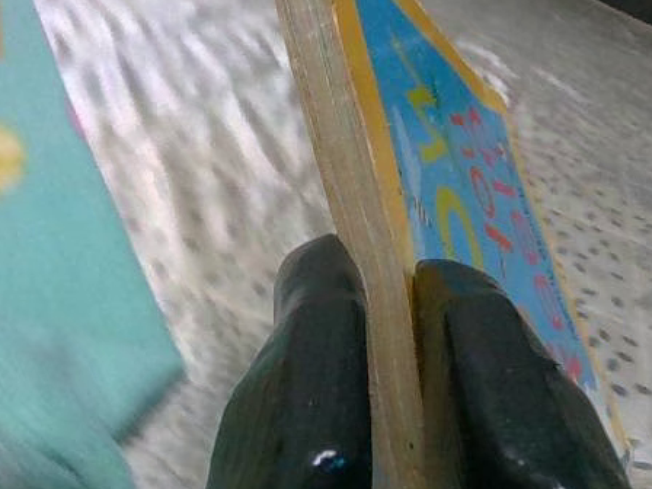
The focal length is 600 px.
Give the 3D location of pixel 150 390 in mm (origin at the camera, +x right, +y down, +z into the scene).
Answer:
(-59, 49, 201)

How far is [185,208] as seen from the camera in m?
0.300

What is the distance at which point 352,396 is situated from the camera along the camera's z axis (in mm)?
65

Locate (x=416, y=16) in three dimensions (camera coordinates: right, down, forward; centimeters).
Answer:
(2.8, -7.0, 17.9)

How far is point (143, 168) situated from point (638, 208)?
0.351m

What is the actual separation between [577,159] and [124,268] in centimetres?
38.5

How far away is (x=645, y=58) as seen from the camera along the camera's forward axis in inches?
37.05

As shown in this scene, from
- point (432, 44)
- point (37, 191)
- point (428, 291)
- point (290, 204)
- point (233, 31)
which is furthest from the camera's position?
point (233, 31)

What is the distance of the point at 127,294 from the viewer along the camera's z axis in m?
0.236

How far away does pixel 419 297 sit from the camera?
86mm

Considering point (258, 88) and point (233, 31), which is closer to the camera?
point (258, 88)

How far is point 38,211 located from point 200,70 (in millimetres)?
216

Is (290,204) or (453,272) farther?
(290,204)

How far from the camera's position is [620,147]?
53.7 cm

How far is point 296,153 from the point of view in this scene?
0.375 m

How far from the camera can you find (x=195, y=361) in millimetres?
223

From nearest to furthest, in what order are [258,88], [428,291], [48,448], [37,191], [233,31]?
[428,291] < [48,448] < [37,191] < [258,88] < [233,31]

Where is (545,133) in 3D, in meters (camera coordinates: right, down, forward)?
(0.195, -0.099, 0.518)

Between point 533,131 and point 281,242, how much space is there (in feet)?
1.033

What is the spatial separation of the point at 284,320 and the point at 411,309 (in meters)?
0.023

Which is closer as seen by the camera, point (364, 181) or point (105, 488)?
point (364, 181)

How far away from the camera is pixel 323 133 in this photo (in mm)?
103

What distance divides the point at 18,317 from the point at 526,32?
83.2 cm
